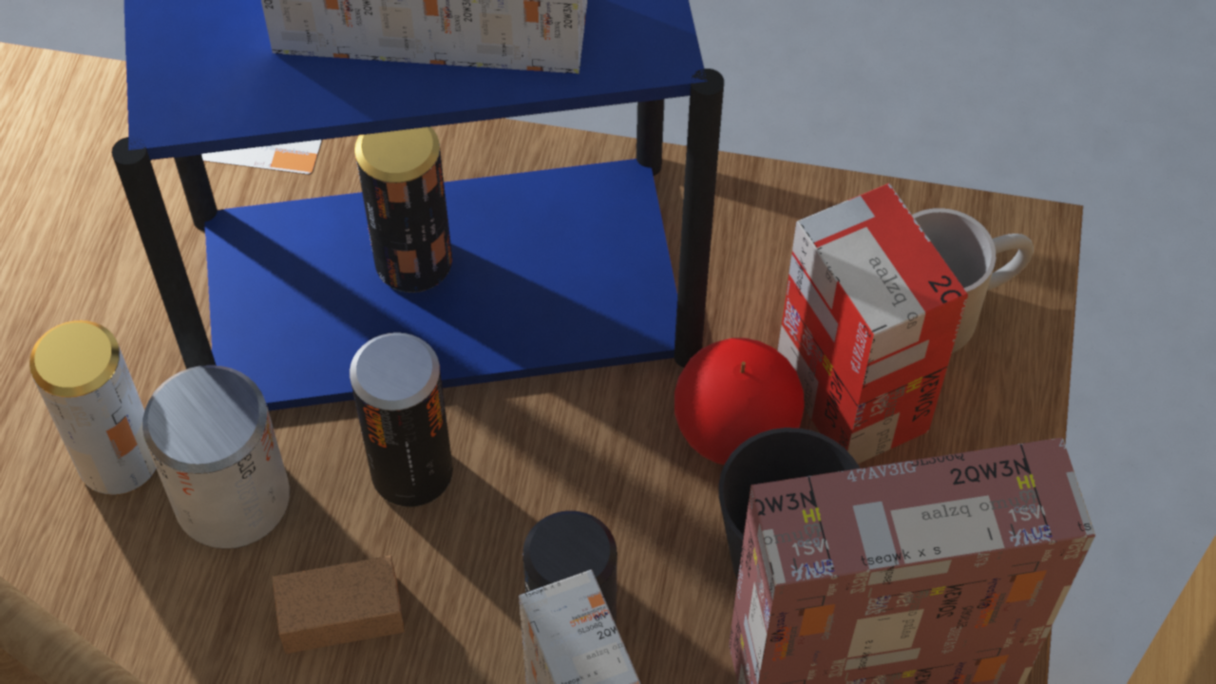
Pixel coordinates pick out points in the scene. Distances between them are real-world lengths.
dist the spot at (1062, 632) to the spot at (532, 116): 0.92 m
the box at (337, 604) distance to camera: 1.20 m
depth at the spot at (532, 116): 2.53 m
